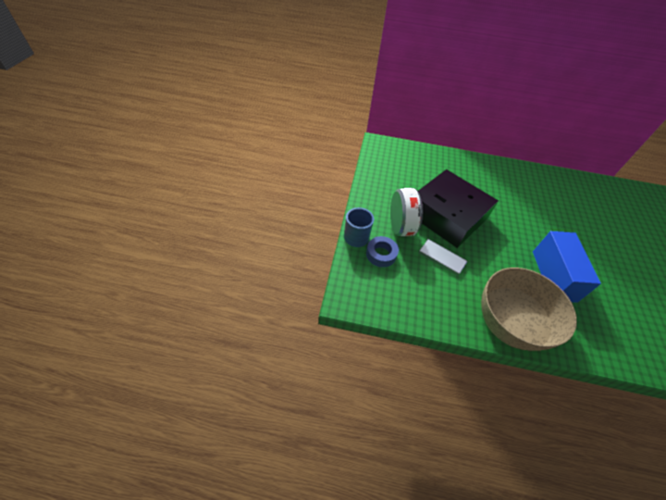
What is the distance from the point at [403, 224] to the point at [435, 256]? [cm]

8.3 centimeters

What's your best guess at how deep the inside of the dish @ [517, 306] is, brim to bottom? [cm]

4.2 centimeters

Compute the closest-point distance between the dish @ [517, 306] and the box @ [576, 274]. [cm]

1.4 centimeters

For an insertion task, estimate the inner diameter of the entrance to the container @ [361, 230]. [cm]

4.3 centimeters

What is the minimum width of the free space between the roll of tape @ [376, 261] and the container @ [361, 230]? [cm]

0.7 centimeters

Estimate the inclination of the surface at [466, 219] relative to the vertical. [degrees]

90°

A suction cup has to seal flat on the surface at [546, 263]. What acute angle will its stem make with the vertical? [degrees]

90°

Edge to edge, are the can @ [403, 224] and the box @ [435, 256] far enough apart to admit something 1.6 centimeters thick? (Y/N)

Y

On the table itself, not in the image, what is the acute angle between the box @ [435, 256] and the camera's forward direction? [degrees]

58°

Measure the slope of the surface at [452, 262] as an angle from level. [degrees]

1°

